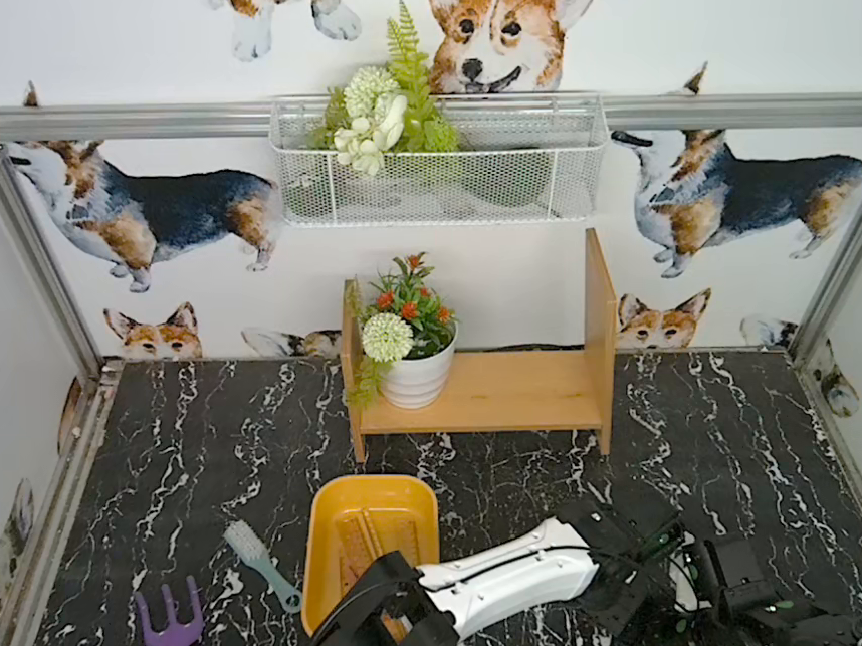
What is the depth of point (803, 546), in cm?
101.0
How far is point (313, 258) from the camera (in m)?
1.127
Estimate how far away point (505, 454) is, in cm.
111.7
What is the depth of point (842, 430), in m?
1.199
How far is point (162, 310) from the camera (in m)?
1.200
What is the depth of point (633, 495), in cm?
106.7
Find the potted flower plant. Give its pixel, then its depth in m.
(408, 329), 0.960 m
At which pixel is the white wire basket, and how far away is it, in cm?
(517, 158), 86.2 cm
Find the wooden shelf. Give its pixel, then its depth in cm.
(390, 390), 103.2 cm
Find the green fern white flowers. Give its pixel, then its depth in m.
(377, 112), 0.807 m
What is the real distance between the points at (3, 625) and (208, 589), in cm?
28.3
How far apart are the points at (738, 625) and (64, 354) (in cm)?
104.8
